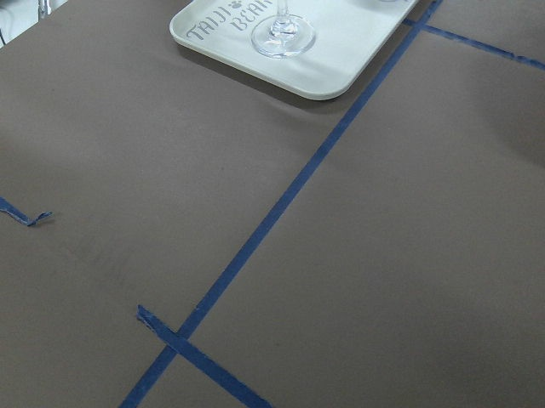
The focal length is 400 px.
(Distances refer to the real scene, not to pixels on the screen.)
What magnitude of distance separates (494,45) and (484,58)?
0.077ft

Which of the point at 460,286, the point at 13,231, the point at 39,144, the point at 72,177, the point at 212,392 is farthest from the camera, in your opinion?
the point at 39,144

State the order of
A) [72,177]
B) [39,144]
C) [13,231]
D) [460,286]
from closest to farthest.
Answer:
[460,286] < [13,231] < [72,177] < [39,144]

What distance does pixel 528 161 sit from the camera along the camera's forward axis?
331 mm

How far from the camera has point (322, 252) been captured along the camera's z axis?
0.303 meters

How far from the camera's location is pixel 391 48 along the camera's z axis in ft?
1.359

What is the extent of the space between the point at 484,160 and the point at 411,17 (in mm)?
202

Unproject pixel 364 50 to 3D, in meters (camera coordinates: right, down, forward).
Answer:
(0.095, -0.163, 0.413)

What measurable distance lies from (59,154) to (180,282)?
0.184 meters

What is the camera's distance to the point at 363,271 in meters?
0.293

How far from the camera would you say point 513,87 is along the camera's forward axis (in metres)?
0.374

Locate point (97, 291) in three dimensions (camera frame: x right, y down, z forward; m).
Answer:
(-0.133, 0.065, 0.301)

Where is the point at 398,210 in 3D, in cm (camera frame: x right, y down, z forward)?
(10.0, 0.3, 31.6)

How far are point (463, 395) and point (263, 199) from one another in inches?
7.78

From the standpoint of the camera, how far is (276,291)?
29.0cm

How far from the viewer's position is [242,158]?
35.5cm

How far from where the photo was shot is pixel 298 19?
44.5 cm

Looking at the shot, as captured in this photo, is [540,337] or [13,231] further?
[13,231]

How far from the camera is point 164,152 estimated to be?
0.365 m

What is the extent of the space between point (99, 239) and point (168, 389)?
0.134 meters

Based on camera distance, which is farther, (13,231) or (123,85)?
(123,85)

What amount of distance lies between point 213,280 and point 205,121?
6.32 inches

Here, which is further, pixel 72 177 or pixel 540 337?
pixel 72 177
